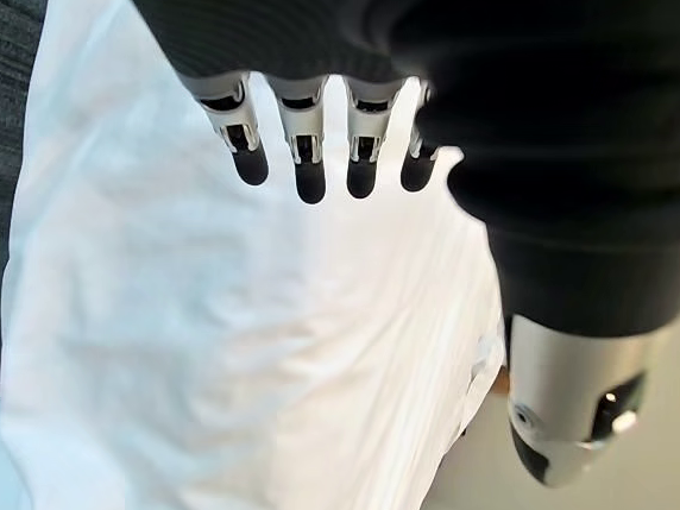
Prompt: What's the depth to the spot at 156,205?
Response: The spot at 156,205 has a depth from the camera of 0.250 m.

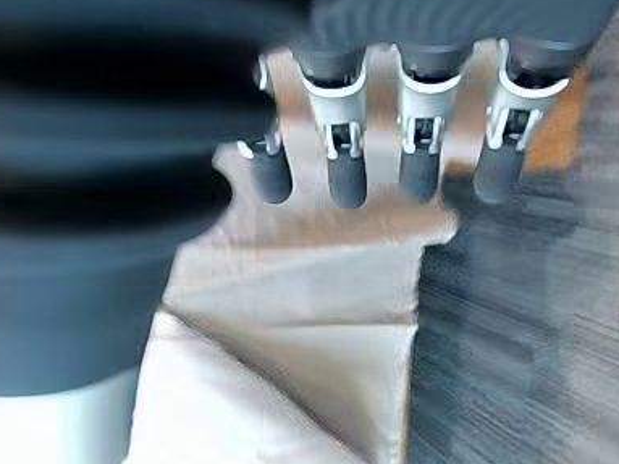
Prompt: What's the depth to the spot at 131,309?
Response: The spot at 131,309 has a depth from the camera of 0.110 m.

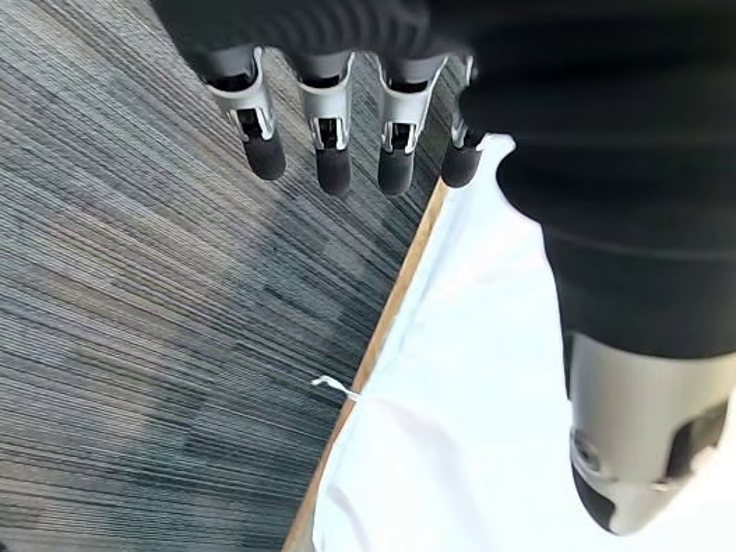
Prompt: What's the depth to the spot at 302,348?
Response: The spot at 302,348 has a depth from the camera of 0.780 m.

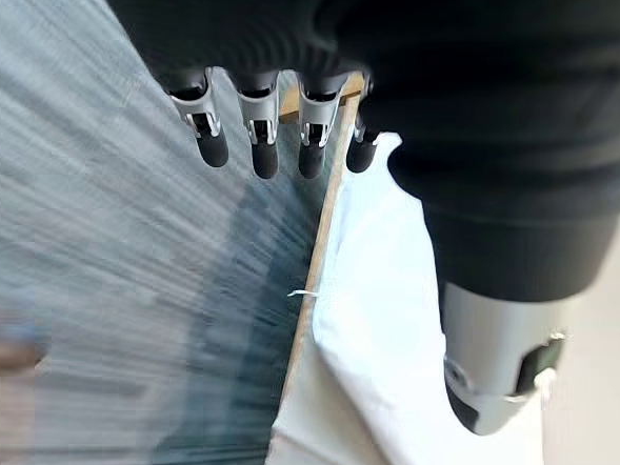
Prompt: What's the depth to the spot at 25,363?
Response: The spot at 25,363 has a depth from the camera of 0.576 m.

